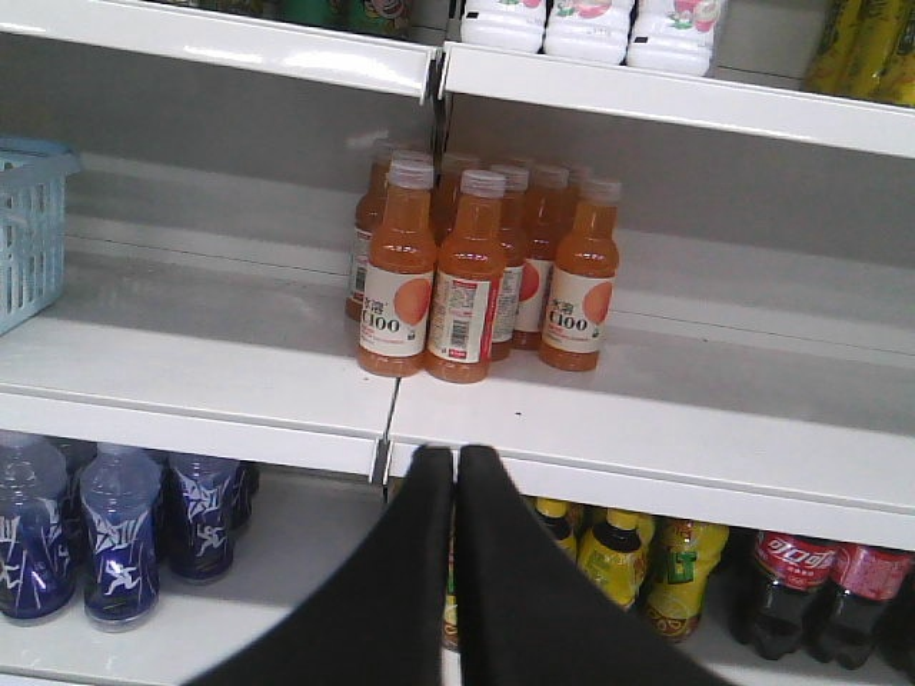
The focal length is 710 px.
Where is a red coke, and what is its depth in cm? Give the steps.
Position in the image: (865, 578)
Edges: (825, 589), (882, 615)
Span in pixels = √((882 − 825)² + (615 − 589)²) = 63 px
Actual span ≈ 6.7 cm
Distance from the camera = focal length × actual span ÷ span in pixels = 710 × 6.7 ÷ 63 = 75.5 cm
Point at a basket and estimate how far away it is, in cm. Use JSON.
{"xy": [36, 167], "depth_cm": 61.0}
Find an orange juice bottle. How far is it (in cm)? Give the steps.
Position in the image: (472, 256)
Edges: (456, 382), (483, 172)
Span in pixels = √((483 − 456)² + (382 − 172)²) = 212 px
Actual span ≈ 19.7 cm
Distance from the camera = focal length × actual span ÷ span in pixels = 710 × 19.7 ÷ 212 = 66.0 cm
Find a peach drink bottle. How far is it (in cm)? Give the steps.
Position in the image: (402, 249)
Edges: (387, 375), (414, 160)
Span in pixels = √((414 − 387)² + (375 − 160)²) = 217 px
Actual span ≈ 20.0 cm
Distance from the camera = focal length × actual span ÷ span in pixels = 710 × 20.0 ÷ 217 = 65.4 cm
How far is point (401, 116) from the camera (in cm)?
81.3
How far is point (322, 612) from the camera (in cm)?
7.0
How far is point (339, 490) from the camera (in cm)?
97.9
